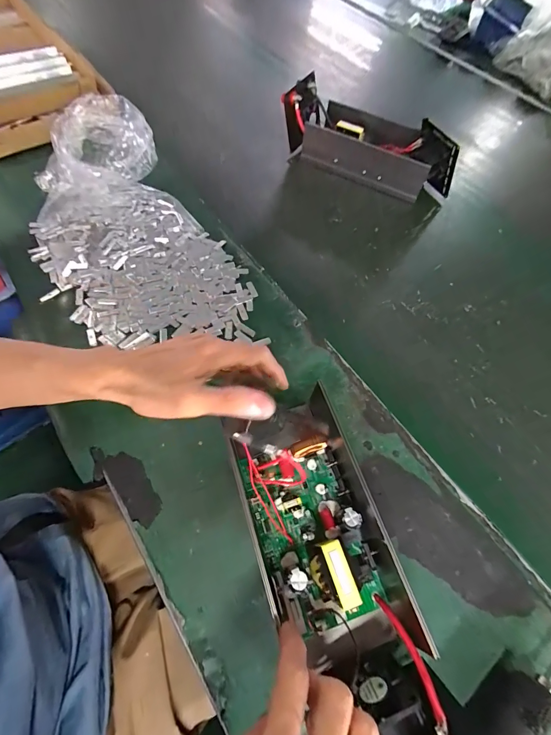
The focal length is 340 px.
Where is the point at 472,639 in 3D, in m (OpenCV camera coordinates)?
(0.165, 0.229, 0.283)

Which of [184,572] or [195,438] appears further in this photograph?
[195,438]

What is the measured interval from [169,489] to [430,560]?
25.6cm

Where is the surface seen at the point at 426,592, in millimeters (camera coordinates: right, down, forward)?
(135, 201, 301)

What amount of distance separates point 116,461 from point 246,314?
0.223 metres

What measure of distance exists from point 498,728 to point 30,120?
3.015 ft

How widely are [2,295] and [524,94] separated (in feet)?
3.691

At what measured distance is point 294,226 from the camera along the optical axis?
1.782 feet

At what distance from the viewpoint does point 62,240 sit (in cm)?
46.4

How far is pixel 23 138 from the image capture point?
0.556 m

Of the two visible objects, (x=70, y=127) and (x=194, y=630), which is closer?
(x=194, y=630)

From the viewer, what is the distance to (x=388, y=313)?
1.502 feet

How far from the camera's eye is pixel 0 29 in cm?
61.6

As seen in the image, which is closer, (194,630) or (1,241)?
(194,630)

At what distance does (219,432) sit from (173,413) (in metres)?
0.109

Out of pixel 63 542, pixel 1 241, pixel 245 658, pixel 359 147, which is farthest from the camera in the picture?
pixel 359 147

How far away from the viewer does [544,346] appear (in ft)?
1.419

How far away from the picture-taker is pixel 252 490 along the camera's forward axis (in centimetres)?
32.2

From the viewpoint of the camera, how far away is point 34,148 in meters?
0.561

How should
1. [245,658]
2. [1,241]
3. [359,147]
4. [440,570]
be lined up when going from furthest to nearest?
[359,147], [1,241], [440,570], [245,658]

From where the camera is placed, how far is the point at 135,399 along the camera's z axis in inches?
10.12

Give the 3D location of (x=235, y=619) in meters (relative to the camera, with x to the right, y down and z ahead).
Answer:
(-0.034, 0.216, 0.288)

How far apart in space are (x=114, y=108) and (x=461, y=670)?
2.719ft
